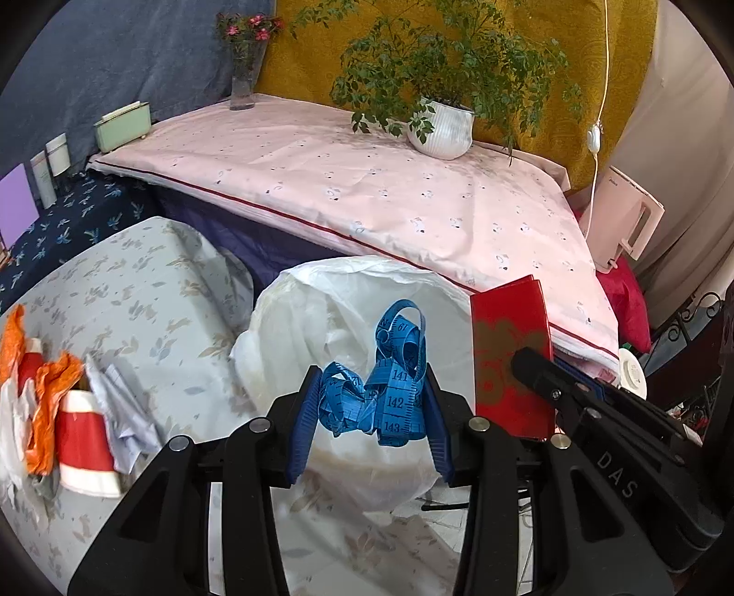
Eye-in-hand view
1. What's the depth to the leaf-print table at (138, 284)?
approximately 26.3 cm
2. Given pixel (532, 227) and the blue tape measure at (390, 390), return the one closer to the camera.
the blue tape measure at (390, 390)
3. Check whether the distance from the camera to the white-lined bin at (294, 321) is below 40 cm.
yes
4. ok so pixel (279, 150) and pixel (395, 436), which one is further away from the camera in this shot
pixel (279, 150)
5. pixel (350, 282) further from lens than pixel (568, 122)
no
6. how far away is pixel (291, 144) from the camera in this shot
approximately 52.7 cm
